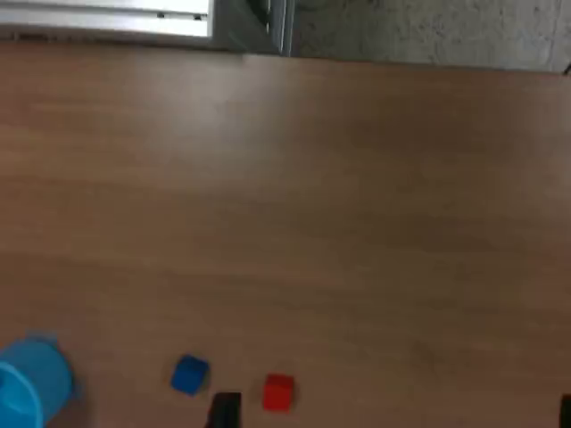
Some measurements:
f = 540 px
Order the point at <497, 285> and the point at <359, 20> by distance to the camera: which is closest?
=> point at <497, 285>
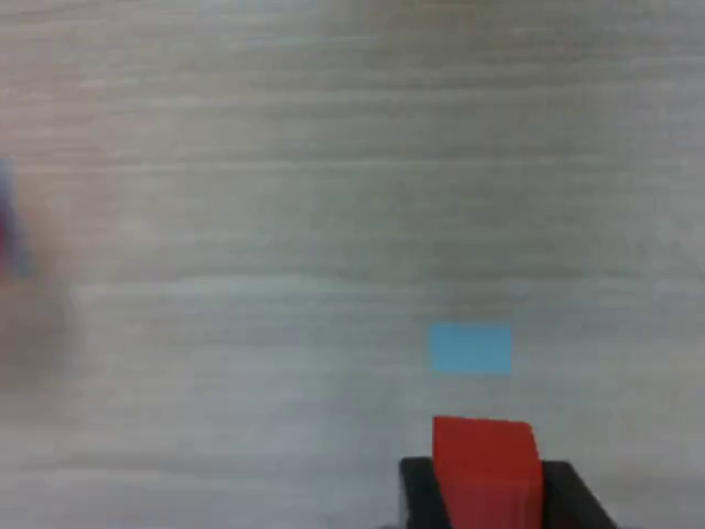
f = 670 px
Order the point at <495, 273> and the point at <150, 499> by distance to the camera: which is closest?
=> point at <495, 273>
